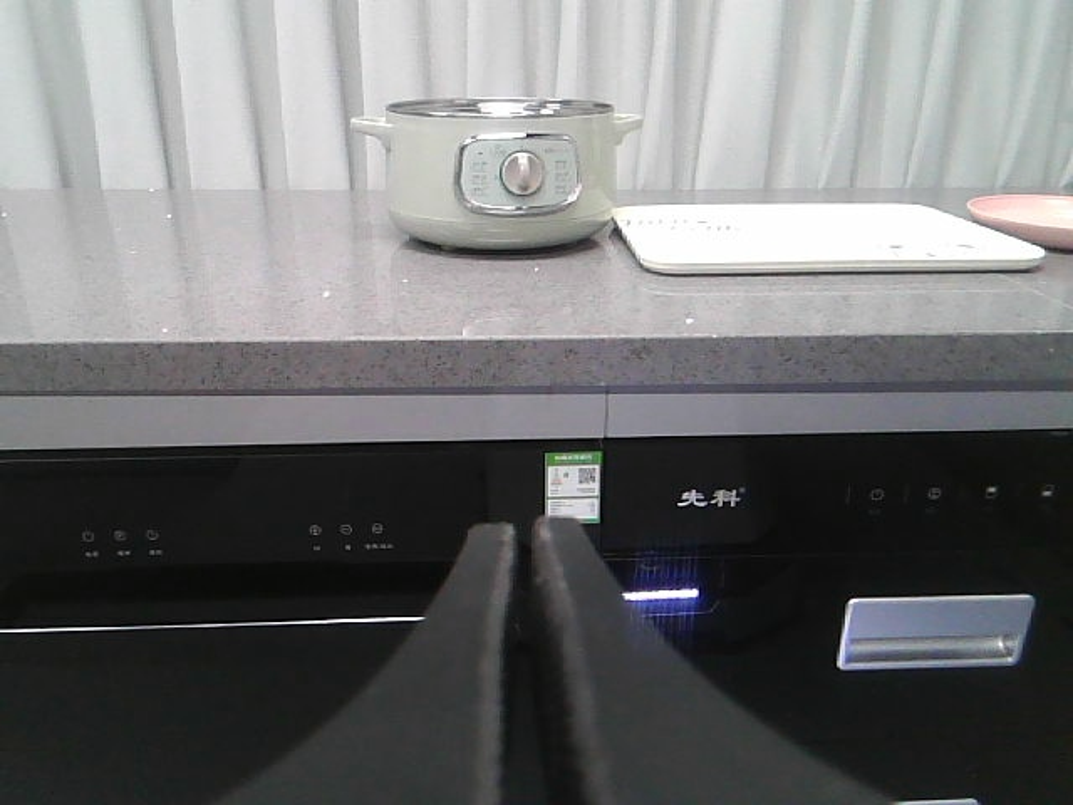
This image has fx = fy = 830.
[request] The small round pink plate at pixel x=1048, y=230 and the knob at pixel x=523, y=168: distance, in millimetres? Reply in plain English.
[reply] Taking depth into account, the small round pink plate at pixel x=1048, y=230 and the knob at pixel x=523, y=168 are 523 mm apart.
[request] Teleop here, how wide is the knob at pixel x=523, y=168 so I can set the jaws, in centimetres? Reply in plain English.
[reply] The knob at pixel x=523, y=168 has a width of 4.1 cm.
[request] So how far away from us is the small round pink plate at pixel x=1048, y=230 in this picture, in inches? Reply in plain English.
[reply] The z-distance from the camera to the small round pink plate at pixel x=1048, y=230 is 32.4 in.
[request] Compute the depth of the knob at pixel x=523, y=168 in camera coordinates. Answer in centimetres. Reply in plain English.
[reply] Relative to the camera, the knob at pixel x=523, y=168 sits at a depth of 75.9 cm.
